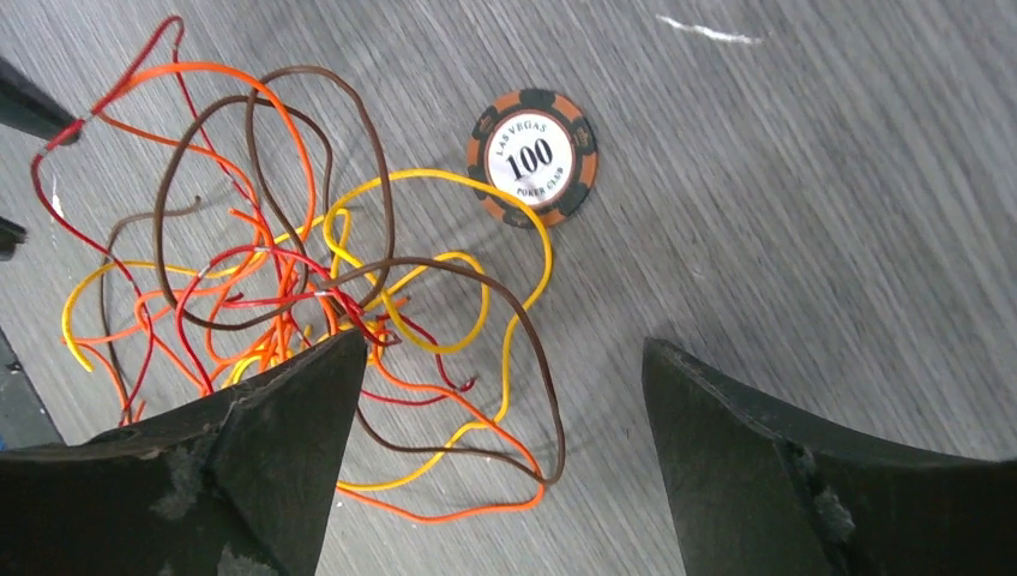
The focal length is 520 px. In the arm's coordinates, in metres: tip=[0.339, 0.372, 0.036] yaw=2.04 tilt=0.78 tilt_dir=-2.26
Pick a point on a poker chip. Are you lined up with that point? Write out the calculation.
Poker chip: pixel (530, 157)
Spot straight below the gripper: (523, 332)
Offset right in the picture ≈ 0.004 m
Offset up in the picture ≈ 0.054 m
Picture right, in the arm's axes = (cos(yaw), sin(yaw)) = (cos(2.04), sin(2.04)) = (-0.452, 0.892)
Picture up, in the arm's axes = (-sin(yaw), cos(yaw)) = (-0.892, -0.452)
Move = offset right × picture right + offset up × picture up = 0.004 × (-0.452, 0.892) + 0.054 × (-0.892, -0.452) = (-0.050, -0.021) m
Target = tip + move = (0.339, 0.372) + (-0.050, -0.021) = (0.289, 0.351) m
Length of the move = √((-0.050)² + (-0.021)²) = 0.054 m
Lined up (within 0.02 m)? 0.054 ≥ 0.02, so no
